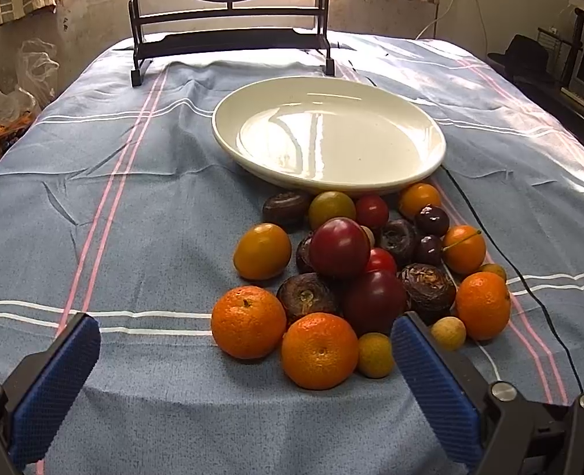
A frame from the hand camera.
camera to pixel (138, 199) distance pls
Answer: 0.306 meters from the camera.
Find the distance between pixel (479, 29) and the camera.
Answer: I'd estimate 1.205 meters.
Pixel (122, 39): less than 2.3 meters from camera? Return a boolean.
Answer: true
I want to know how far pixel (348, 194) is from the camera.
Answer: Estimated at 0.289 meters.
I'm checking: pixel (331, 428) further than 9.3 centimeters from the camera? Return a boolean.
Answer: true
